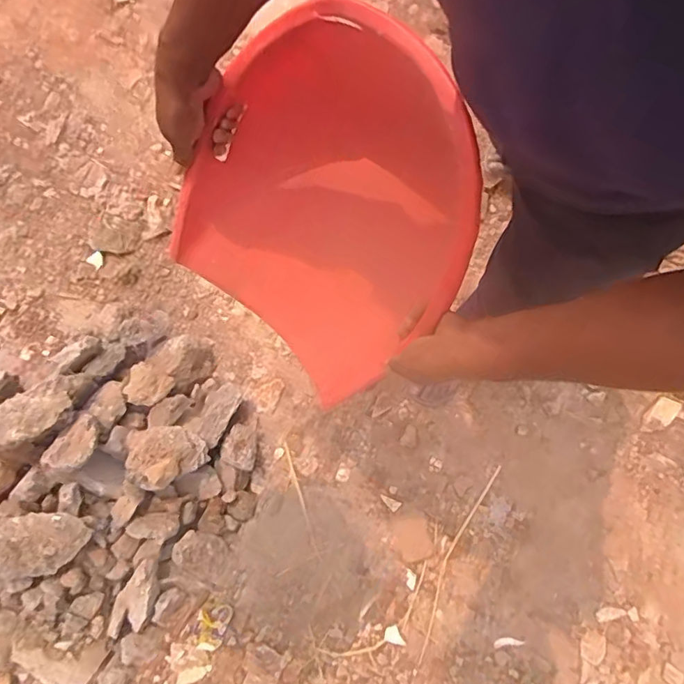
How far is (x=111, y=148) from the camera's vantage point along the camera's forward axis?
1.668 m

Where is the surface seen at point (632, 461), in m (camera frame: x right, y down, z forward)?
(0.703, 0.290, 1.277)

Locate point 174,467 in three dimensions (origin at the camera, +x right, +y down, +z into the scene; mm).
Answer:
(-177, 133, 575)

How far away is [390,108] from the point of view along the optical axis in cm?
71.8

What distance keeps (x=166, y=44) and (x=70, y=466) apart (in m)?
0.438

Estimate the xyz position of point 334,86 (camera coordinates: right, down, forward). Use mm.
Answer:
(-10, -342, 703)

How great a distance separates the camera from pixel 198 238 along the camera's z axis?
0.789 metres

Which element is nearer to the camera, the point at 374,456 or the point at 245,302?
the point at 245,302

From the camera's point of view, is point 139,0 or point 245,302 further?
point 139,0

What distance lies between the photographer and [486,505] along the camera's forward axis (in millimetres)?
1294

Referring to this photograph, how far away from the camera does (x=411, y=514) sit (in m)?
1.310

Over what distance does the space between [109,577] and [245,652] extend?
0.812 metres

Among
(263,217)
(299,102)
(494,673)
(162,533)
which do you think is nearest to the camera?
(162,533)

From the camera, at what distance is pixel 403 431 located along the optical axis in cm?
135.4

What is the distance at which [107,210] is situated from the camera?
5.159 feet

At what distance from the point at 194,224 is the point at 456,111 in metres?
0.408

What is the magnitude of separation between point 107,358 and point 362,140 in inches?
17.30

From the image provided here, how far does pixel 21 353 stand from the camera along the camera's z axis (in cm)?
151.4

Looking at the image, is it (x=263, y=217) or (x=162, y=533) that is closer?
(x=162, y=533)

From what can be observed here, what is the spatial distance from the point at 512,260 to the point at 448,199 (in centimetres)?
12.3

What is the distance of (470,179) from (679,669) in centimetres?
125.2

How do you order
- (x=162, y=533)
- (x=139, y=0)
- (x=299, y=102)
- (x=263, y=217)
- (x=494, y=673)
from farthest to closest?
(x=139, y=0)
(x=494, y=673)
(x=263, y=217)
(x=299, y=102)
(x=162, y=533)

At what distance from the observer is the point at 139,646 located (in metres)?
0.575
